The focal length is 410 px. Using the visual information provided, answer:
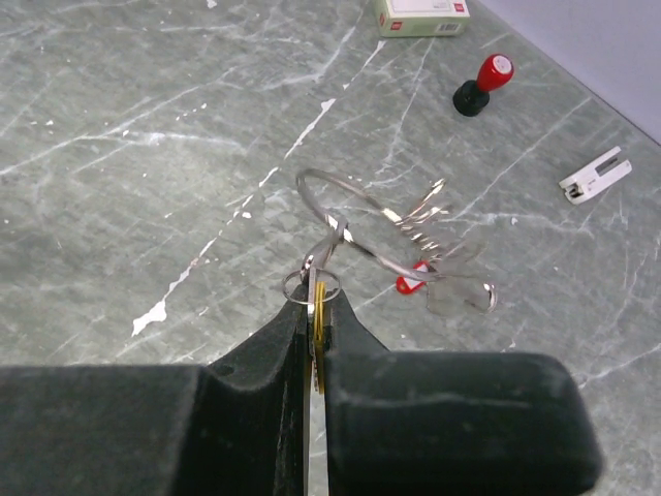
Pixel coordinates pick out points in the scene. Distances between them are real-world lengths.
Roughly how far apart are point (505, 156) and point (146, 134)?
1.376ft

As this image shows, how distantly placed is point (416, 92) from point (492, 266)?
0.23 m

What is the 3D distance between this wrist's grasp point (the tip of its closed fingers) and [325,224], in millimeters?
281

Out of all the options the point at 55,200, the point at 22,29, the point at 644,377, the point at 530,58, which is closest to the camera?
the point at 55,200

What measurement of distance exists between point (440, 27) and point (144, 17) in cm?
35.3

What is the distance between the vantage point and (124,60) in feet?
1.38

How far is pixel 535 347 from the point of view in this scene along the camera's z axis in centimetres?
45.4

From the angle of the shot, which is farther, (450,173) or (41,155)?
(450,173)

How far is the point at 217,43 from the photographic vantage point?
45.3cm

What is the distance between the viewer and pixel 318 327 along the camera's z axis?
10.5cm

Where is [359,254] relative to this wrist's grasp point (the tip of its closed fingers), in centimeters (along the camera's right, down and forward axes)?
(2.6, -0.7, 28.1)

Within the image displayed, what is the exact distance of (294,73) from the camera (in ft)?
1.53

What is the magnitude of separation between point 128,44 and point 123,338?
30.5cm

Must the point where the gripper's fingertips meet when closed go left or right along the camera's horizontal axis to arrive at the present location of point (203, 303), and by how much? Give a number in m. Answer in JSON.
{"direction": "left", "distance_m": 0.122}

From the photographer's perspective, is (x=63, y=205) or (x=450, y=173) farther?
(x=450, y=173)

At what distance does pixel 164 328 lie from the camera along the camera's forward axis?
366mm

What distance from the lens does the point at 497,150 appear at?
1.680 feet

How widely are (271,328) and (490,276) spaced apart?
409 mm

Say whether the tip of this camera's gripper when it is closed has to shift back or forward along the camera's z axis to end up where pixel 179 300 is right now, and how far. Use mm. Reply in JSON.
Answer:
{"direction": "forward", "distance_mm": 225}

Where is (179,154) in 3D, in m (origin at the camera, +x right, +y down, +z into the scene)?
(-0.161, -0.092, 0.410)

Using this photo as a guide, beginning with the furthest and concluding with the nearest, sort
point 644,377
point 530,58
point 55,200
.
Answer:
point 530,58 → point 644,377 → point 55,200

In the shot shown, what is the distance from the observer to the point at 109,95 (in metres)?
0.41

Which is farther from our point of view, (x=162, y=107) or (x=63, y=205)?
(x=162, y=107)

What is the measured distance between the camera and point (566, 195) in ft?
1.70

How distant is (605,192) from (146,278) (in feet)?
1.87

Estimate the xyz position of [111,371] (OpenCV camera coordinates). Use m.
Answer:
(-0.019, 0.011, 0.034)

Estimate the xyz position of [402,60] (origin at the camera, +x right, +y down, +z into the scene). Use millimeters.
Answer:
(81, -233, 511)
